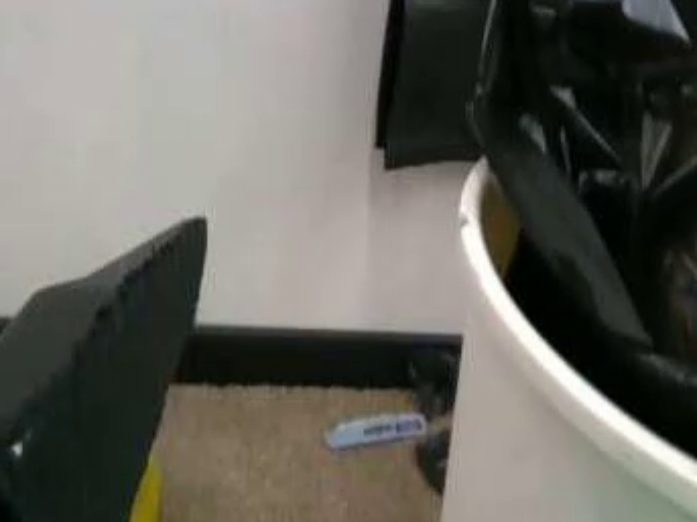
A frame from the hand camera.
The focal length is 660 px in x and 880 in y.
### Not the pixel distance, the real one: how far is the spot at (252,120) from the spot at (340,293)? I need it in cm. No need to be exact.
17

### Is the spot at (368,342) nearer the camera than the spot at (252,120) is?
no

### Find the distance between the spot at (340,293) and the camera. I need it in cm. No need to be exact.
66

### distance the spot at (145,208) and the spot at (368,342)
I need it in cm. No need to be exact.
24

